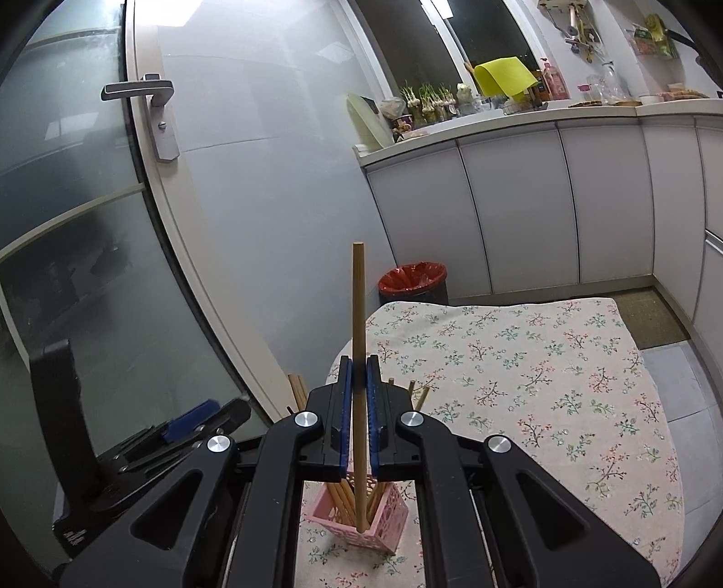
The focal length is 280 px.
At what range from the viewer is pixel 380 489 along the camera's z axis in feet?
0.76

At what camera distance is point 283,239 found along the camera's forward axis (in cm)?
69.1

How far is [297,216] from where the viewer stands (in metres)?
0.74

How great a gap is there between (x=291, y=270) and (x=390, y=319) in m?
0.28

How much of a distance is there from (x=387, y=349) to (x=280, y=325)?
0.26m

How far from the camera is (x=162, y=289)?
31.7 cm

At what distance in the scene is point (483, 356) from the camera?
1.592 ft

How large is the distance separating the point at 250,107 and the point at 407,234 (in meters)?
0.79

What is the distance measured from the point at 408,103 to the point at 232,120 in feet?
3.90

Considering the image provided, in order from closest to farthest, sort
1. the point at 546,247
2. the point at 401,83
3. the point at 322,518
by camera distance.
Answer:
the point at 322,518 → the point at 546,247 → the point at 401,83

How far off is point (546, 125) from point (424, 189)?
555 millimetres

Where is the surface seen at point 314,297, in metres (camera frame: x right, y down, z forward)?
(-0.131, 0.010, 0.771)

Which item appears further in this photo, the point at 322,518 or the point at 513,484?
the point at 322,518

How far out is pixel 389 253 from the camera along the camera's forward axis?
1200 millimetres

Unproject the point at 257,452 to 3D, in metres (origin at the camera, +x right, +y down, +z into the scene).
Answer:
(-0.031, 0.047, 0.070)

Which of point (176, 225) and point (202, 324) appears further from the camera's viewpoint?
point (202, 324)

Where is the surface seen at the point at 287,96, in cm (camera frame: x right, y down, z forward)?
(-23.8, -63.8, 72.2)

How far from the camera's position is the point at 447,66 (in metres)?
1.19

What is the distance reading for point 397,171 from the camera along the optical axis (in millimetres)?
1031

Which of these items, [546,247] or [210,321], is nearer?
[210,321]

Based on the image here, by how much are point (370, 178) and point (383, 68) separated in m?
0.99

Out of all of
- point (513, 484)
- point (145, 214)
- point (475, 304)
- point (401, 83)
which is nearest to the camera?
point (513, 484)

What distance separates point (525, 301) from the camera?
1.04m
